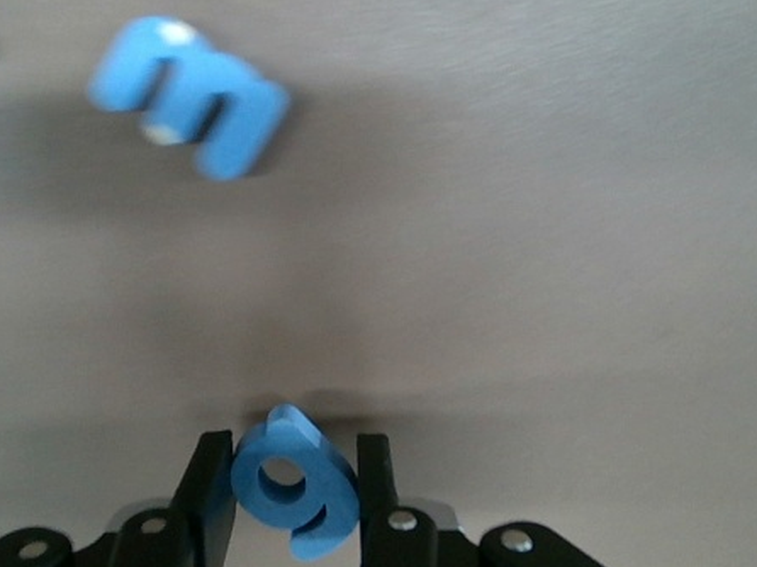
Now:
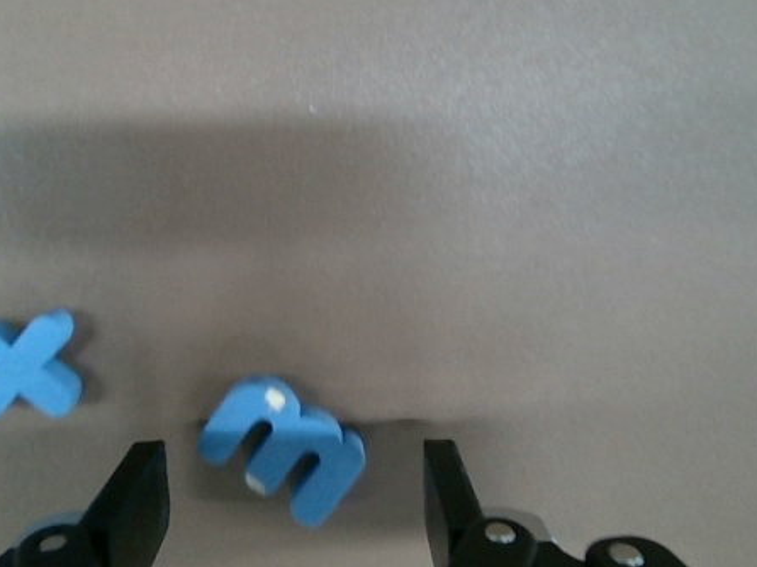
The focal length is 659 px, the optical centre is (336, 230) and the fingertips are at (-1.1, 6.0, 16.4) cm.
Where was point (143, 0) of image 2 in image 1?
out of view
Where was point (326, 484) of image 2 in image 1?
[241, 127]
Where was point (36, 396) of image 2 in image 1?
out of view
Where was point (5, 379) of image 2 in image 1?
out of view
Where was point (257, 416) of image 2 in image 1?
[156, 49]
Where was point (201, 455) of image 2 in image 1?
[88, 97]
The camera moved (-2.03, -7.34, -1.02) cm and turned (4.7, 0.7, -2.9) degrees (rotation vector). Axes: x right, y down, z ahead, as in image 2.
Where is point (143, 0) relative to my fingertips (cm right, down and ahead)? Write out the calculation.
Same point in image 1: out of view, so can't triangulate
Depth by eye ≈ 15.2 cm
Right of the camera = (x − centre x) × depth ÷ focal length = (143 − 336) × 15.2 ÷ 659 = -4.5 cm
Down from the camera = (y − centre y) × depth ÷ focal length = (0 − 230) × 15.2 ÷ 659 = -5.3 cm
Offset = (right, down, depth) − fingertips = (-4.5, -5.3, 15.2) − (-1.1, 6.0, 16.4) = (-3.4, -11.3, -1.2) cm
Between the fingers? no
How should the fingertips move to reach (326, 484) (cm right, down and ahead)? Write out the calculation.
Same point in image 1: (241, 127)
Lens distortion: small
Without the rotation = (241, 127) rotated by (-4.7, -0.7, 2.9) degrees = (238, 177)
Parallax in y = 177 − 484 = -307 px
Pixels from centre = 177 − 230 = -53 px
Depth = (focal length × move down − pixels from centre × move ahead) ÷ parallax = (659 × (-7.34) − (-53) × (-1.02)) ÷ (-307) = (-4837.06 − 54.06) ÷ (-307) = -4891.12 ÷ (-307) = 15.9 cm
Right of the camera = (x − centre x) × depth ÷ focal length = (326 − 336) × 15.9 ÷ 659 = -0.2 cm
Down from the camera = (y − centre y) × depth ÷ focal length = (484 − 230) × 15.9 ÷ 659 = 6.1 cm
Offset = (right, down, depth) − fingertips = (-0.2, 6.1, 15.9) − (-1.1, 6.0, 16.4) = (0.9, 0.1, -0.5) cm
Between the fingers? yes
